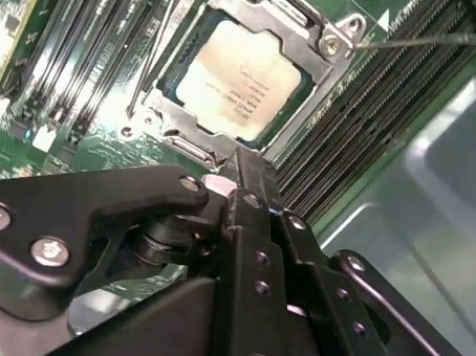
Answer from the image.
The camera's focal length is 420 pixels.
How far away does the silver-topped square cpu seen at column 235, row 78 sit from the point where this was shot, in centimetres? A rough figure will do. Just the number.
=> 18
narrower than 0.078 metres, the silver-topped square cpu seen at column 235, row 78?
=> Yes
